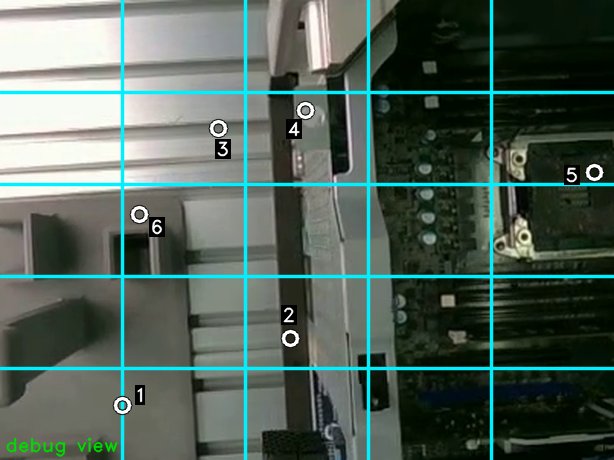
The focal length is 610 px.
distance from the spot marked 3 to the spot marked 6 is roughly 7.3 cm
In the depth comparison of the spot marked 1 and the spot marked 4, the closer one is the spot marked 4.
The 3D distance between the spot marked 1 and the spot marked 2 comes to 11.1 cm.
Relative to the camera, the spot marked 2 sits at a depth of 36.2 cm.
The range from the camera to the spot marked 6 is 36.6 cm.
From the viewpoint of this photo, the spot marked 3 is 37.7 cm away.
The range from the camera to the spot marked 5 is 37.5 cm.
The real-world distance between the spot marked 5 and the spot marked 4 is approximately 22.8 cm.
